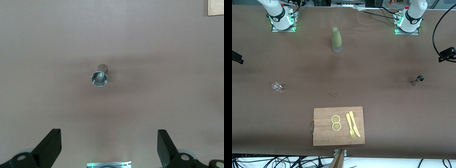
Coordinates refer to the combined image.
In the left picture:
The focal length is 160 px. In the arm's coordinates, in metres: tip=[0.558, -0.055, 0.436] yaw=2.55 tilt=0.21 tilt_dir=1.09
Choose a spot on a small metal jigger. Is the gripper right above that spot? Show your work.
Small metal jigger: at (99, 77)
Where the gripper would land: (114, 51)
Error right in the image ≈ -0.047 m
Error up in the image ≈ -0.061 m
Image right, in the arm's axes = (cos(yaw), sin(yaw)) = (cos(2.55), sin(2.55)) = (-0.830, 0.558)
Image up, in the arm's axes = (-sin(yaw), cos(yaw)) = (-0.558, -0.830)
Move = error right * image right + error up * image up = -0.047 * (-0.830, 0.558) + (-0.061) * (-0.558, -0.830) = (0.073, 0.024) m
Target = tip + move = (0.558, -0.055) + (0.073, 0.024) = (0.631, -0.031) m
Distance to move = sqrt(0.073^2 + 0.024^2) = 0.077 m
Lined up (within 0.02 m)? 0.077 >= 0.02, so no
